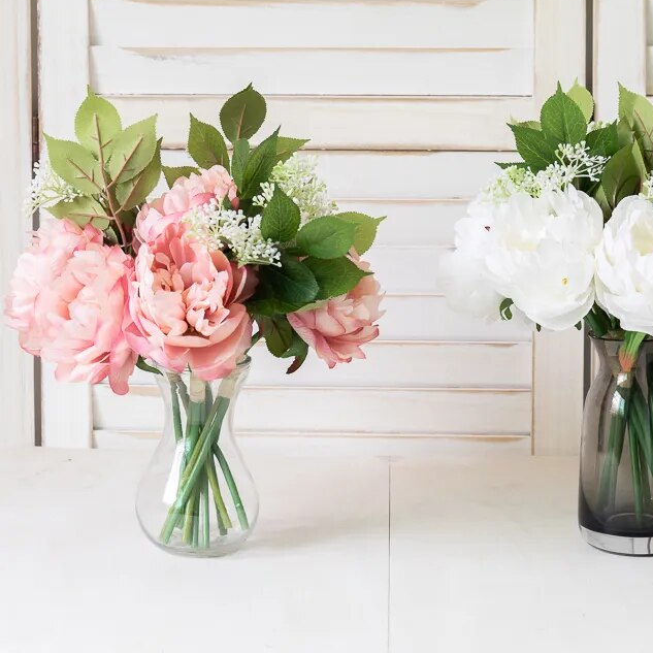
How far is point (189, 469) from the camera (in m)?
0.86
